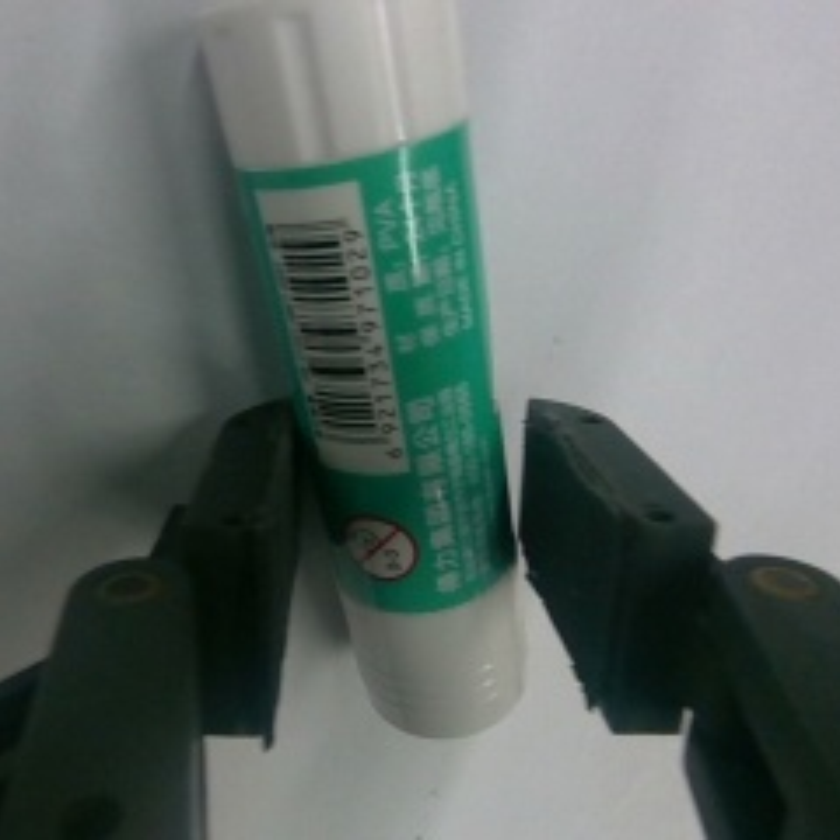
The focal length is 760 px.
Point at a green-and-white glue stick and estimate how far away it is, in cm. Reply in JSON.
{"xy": [390, 351], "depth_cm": 7.8}
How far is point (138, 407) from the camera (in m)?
0.093
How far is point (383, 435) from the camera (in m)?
0.083
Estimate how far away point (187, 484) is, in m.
0.100
